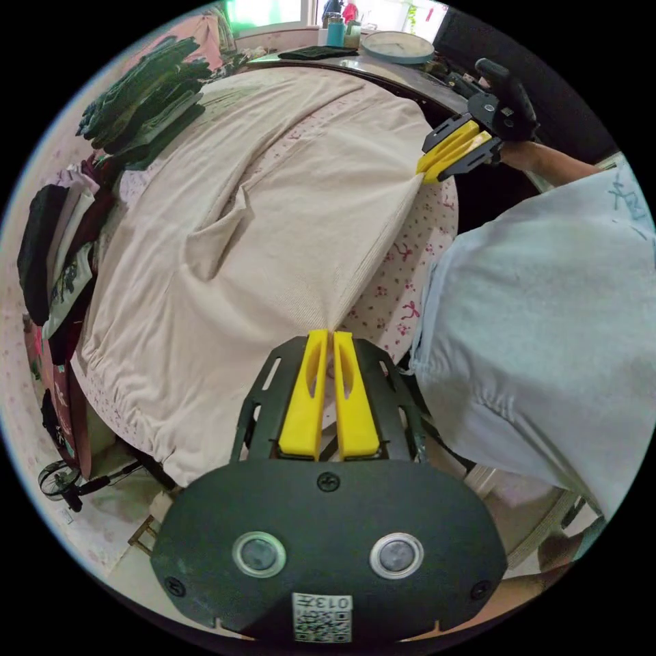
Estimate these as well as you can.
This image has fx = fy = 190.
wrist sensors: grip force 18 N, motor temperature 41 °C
Input: Let me know the depth of the flower-print sheet near (403, 286). [cm]
Output: approximately 22.0 centimeters
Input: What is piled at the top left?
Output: It's a stack of folded dark green fabric.
Input: What depth would a depth sensor at the camera report for the point at (443, 217)? [cm]
Output: approximately 21.9 centimeters
Input: How far would I have to move to get from the point at (280, 395) to the flower-print sheet near (403, 286) in a straight line? [cm]
Output: approximately 19.7 centimeters
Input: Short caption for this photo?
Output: Two grippers handling pale cloth
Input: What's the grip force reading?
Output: The grip force reads 18 N.
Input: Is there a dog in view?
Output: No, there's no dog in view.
Input: What is the direct line distance between the point at (230, 426) and the point at (443, 217)? [cm]
Output: approximately 40.9 centimeters
